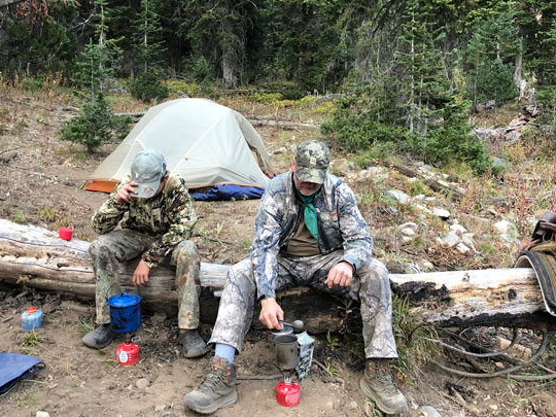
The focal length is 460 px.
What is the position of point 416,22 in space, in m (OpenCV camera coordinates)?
(2.48, -3.35, 8.47)

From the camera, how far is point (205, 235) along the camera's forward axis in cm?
554

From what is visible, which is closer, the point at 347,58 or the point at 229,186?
the point at 229,186

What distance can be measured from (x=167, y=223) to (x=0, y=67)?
12.1 m

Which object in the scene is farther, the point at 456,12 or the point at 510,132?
the point at 510,132

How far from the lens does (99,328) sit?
10.8 ft

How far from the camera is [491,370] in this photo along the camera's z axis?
3.64 meters

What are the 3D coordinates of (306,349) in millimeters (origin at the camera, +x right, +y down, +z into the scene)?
(178, 899, 2959)

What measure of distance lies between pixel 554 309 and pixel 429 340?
845mm

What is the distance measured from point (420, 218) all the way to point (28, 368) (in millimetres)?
4873

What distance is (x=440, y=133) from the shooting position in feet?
28.2

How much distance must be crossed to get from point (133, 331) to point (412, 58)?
738 cm

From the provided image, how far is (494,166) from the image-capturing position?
8659mm

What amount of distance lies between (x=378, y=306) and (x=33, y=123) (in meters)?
9.61

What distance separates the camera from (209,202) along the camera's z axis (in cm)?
716

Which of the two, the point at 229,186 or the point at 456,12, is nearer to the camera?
the point at 229,186

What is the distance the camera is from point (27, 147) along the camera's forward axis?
853 centimetres

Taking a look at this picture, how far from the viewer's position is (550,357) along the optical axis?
4011 millimetres

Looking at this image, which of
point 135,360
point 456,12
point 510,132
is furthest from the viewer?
point 510,132

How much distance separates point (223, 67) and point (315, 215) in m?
17.5

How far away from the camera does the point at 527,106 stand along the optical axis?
44.4ft

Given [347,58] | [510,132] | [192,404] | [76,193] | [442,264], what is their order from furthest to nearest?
1. [347,58]
2. [510,132]
3. [76,193]
4. [442,264]
5. [192,404]

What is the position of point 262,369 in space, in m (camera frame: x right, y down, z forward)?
(-0.11, 1.11, 3.18)
